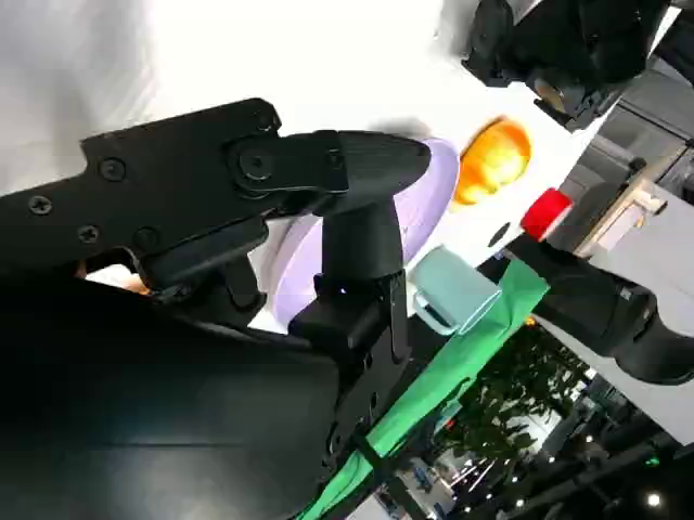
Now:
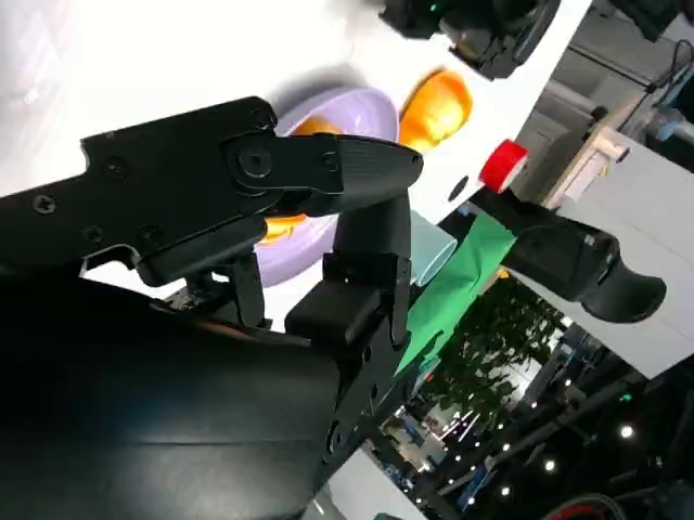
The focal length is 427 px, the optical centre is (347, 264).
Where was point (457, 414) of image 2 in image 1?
[469, 461]
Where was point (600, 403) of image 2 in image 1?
[624, 465]
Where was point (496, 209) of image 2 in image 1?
[529, 256]
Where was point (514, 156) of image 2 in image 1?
[557, 205]
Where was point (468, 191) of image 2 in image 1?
[508, 237]
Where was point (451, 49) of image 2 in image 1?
[537, 101]
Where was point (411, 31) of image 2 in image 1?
[493, 81]
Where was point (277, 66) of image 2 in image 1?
[352, 109]
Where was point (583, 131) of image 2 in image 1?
[620, 182]
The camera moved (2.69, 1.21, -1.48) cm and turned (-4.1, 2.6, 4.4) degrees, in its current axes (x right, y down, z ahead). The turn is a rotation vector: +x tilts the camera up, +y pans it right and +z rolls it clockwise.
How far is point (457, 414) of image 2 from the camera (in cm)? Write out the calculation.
Same point in image 1: (469, 461)
Lens distortion: small
Corrected for the turn = (469, 461) rotated by (4.1, -2.6, -4.4) degrees = (458, 414)
Disparity in x = 458 - 457 = 1 px, too small to triangulate
Estimated depth ~ 450.4 cm
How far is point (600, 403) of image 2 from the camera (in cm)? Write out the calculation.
Same point in image 1: (624, 465)
Lens distortion: small
Corrected for the turn = (624, 465) rotated by (4.1, -2.6, -4.4) degrees = (603, 404)
Disparity in x = 603 - 600 = 3 px, too small to triangulate
Estimated depth ~ 420.4 cm
